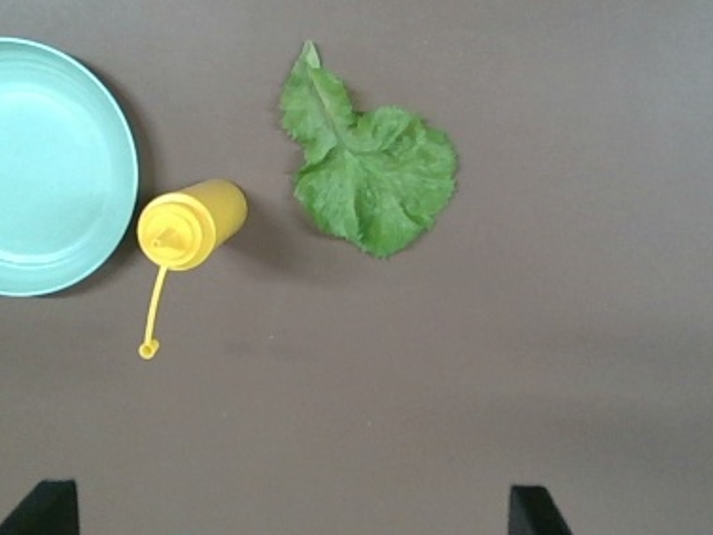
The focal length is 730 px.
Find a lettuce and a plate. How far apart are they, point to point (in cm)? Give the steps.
Lettuce: pixel (369, 163), depth ≈ 56.0 cm
Plate: pixel (10, 163), depth ≈ 57.6 cm
Gap across the image ≈ 28.3 cm
Depth gap = 57.6 - 56.0 = 1.6 cm
Total distance = √(gap across the image² + depth gap²) = √(28.3² + 1.6²) = 28.3 cm
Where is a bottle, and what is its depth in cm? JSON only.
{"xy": [188, 233], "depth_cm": 43.1}
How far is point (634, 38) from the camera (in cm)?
54.9
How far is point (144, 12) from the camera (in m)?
0.558
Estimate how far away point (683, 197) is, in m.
0.567
